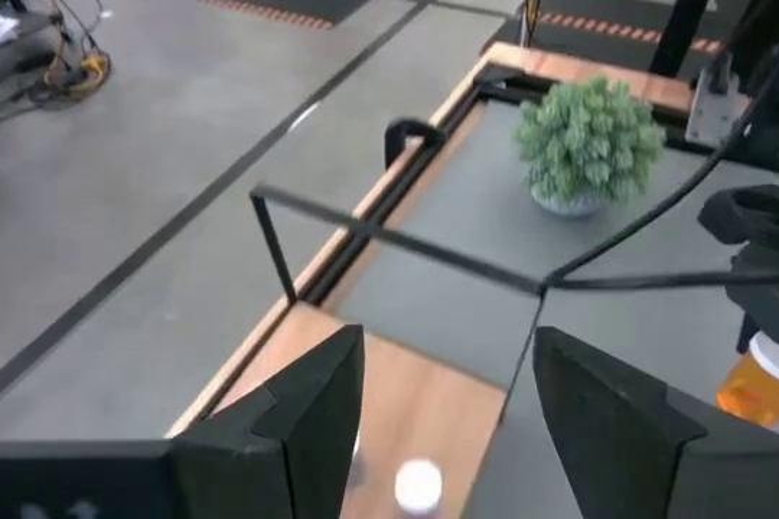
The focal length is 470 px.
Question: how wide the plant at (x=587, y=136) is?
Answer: 13.7 cm wide.

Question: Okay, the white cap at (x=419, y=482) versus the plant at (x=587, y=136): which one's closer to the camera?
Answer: The white cap is closer.

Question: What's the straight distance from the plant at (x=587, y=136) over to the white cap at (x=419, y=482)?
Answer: I get 33.4 cm.

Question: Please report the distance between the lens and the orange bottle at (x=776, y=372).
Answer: It's 29.7 cm away.

